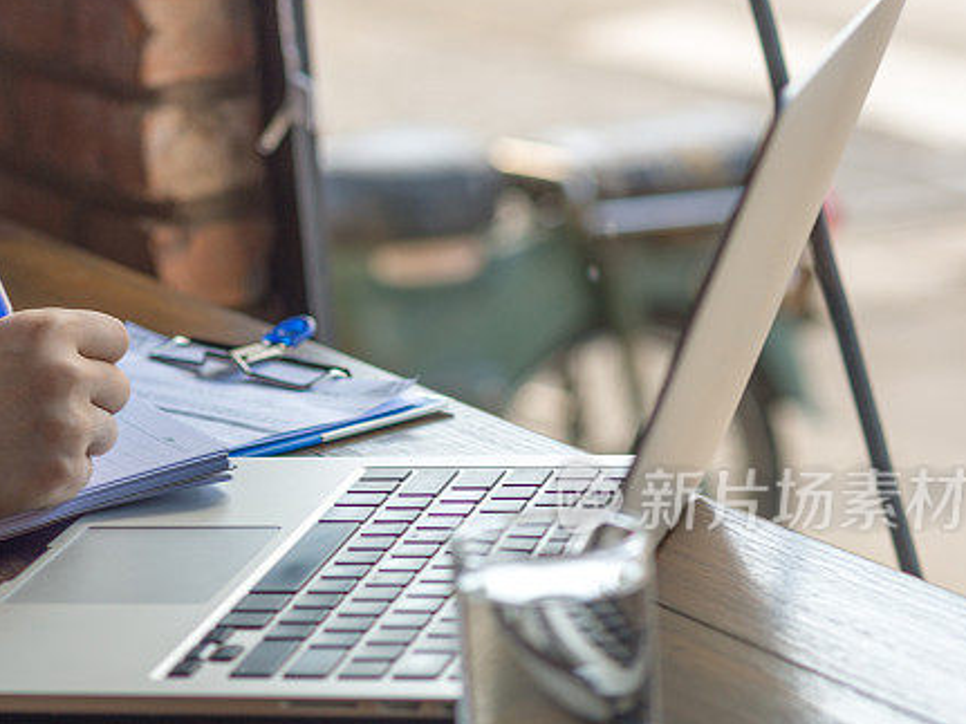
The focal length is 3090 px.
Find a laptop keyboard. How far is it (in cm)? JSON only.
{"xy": [388, 572], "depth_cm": 102.2}
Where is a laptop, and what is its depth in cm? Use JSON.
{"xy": [384, 525], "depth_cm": 106.8}
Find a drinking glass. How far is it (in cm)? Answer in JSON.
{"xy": [559, 689], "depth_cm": 87.7}
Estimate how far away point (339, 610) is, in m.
0.996
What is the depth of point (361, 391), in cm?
123.2
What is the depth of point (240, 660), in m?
0.972
